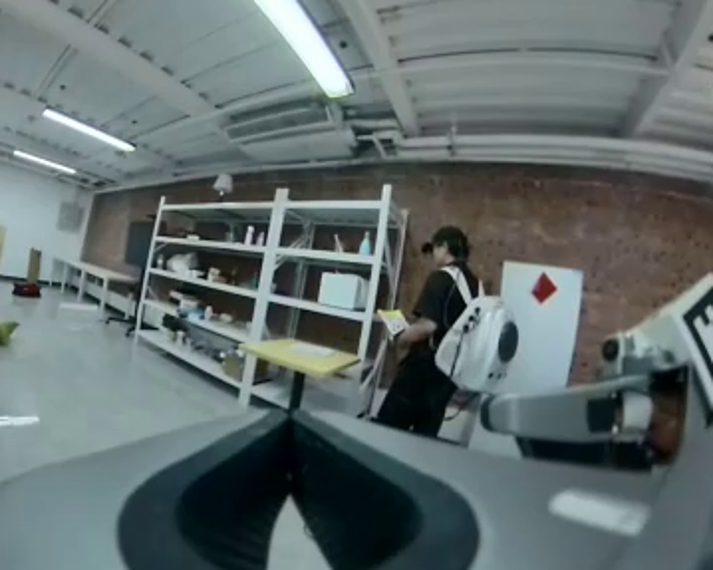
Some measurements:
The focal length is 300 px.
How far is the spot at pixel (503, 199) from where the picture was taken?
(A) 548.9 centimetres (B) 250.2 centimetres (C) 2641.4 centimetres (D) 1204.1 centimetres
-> B
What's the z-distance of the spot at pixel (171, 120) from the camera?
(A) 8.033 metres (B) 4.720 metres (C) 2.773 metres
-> C
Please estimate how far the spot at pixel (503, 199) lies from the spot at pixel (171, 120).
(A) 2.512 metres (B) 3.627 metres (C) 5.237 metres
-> B
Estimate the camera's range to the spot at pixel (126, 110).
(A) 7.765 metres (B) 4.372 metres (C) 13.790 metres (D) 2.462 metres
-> D
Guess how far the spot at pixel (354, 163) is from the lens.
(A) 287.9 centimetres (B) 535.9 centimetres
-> A
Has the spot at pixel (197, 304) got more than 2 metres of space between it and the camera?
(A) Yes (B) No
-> A
